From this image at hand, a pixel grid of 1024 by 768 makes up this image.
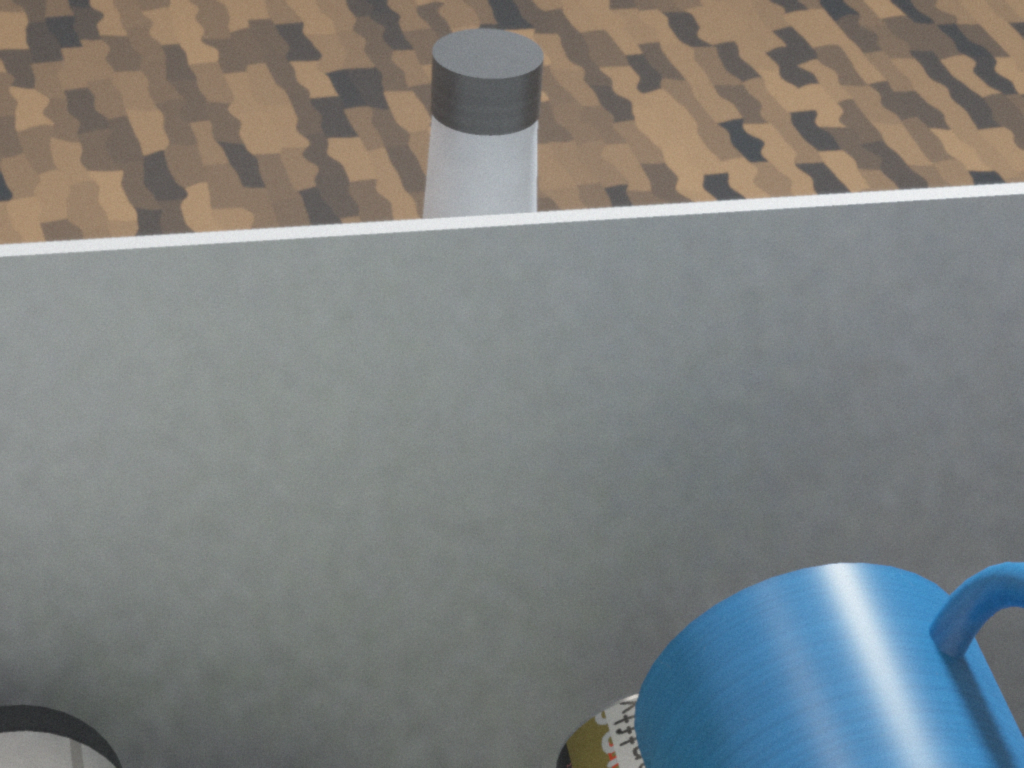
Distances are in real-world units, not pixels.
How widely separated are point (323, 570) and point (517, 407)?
0.229 feet

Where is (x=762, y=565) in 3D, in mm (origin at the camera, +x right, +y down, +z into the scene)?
(70, 51, 695)

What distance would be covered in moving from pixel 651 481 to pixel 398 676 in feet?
0.296

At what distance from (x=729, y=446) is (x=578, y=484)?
0.138ft

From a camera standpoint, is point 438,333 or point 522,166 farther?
point 522,166

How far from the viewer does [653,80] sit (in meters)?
2.517

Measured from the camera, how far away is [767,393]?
0.662 m

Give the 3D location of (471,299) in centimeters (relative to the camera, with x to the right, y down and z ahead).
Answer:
(-1.0, -2.1, 62.6)

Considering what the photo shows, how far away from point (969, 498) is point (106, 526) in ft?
0.784

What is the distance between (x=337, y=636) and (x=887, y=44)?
2031 mm

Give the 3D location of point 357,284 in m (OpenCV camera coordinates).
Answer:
(-0.038, -0.025, 0.616)

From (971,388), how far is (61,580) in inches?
9.77

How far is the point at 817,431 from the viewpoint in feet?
2.206

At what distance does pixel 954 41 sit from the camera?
262.8 cm

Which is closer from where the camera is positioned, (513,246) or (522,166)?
(513,246)

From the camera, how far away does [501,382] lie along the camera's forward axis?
2.105ft

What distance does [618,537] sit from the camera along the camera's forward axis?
0.679 m

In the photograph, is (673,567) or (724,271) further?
(673,567)

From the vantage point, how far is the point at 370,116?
242.2 cm

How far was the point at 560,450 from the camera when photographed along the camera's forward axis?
2.159 ft

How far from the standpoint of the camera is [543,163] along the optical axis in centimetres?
236.2
